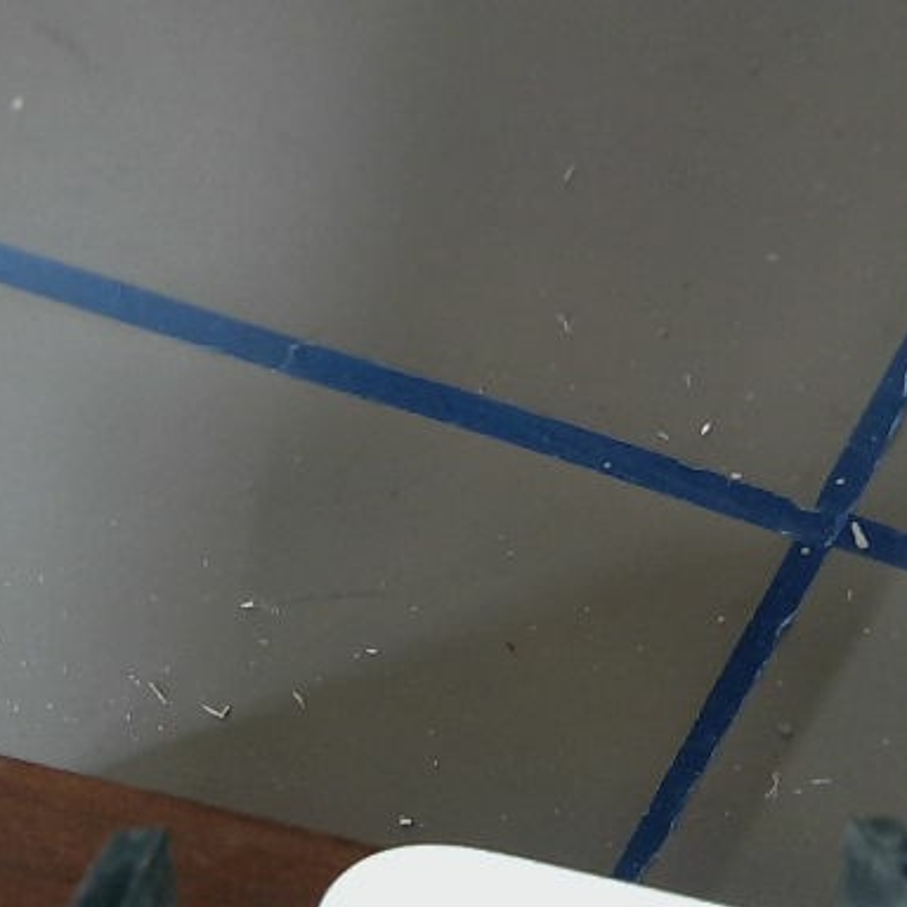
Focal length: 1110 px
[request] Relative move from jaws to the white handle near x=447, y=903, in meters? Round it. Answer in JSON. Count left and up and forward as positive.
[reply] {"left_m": 0.01, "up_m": -0.01, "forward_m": -0.01}
